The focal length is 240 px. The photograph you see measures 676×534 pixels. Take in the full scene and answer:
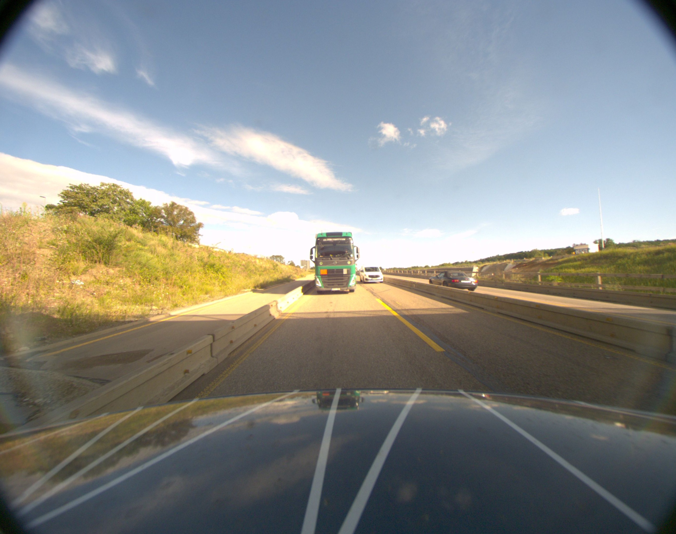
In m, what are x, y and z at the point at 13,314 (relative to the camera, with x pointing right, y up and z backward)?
(-8.48, -1.16, -6.18)

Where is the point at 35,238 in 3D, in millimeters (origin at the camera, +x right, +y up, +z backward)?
(-14836, 1539, -11582)

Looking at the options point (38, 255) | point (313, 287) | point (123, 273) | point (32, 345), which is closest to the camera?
point (32, 345)

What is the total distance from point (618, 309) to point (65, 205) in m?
77.9

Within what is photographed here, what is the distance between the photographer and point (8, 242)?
412 inches

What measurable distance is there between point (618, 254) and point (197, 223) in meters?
87.6

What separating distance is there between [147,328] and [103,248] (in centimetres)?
848

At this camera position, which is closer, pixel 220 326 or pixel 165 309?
pixel 220 326

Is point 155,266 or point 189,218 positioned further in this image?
point 189,218

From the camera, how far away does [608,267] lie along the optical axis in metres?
41.1

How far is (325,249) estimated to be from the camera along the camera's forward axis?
15222 mm

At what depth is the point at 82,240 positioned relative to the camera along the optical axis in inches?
473

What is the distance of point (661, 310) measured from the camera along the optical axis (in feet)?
28.8

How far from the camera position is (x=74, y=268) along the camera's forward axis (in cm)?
1071

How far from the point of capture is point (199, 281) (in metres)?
16.0

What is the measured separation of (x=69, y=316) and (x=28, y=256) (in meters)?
5.11

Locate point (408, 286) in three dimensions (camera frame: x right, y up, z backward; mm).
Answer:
(4815, -1213, -16669)

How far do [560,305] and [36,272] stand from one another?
2054 centimetres

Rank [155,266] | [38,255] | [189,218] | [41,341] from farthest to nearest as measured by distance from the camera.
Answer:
[189,218]
[155,266]
[38,255]
[41,341]

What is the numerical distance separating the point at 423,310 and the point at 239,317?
6639 mm

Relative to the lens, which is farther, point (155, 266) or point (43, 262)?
point (155, 266)

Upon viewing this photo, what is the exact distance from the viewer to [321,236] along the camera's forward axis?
14.3 m

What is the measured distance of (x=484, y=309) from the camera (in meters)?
7.73
